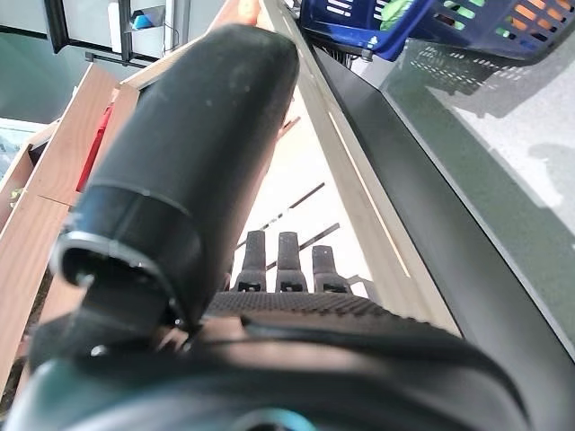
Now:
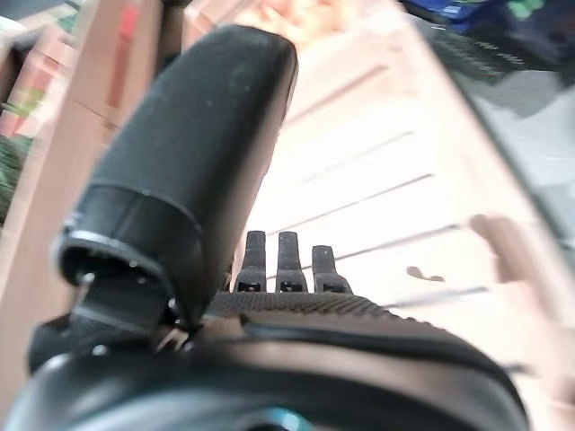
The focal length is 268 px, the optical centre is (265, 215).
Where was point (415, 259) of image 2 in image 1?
hidden
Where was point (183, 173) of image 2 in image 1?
on the gripper
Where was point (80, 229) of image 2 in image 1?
on the gripper
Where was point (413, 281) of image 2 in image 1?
hidden
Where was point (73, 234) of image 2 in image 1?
on the gripper
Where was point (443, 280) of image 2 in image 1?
hidden
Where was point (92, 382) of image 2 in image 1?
on the gripper
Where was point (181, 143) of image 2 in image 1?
on the gripper
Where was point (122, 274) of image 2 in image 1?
on the gripper
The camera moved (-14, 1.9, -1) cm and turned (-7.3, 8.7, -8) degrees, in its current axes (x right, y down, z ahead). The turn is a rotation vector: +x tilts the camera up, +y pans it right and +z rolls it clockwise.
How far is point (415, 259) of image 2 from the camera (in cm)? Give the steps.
Match in image 1: hidden, so can't triangulate
Estimated depth ~ 32.9 cm
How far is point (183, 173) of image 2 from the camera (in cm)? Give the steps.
Match in image 1: it moves with the camera, so can't triangulate
Estimated depth ~ 5.9 cm
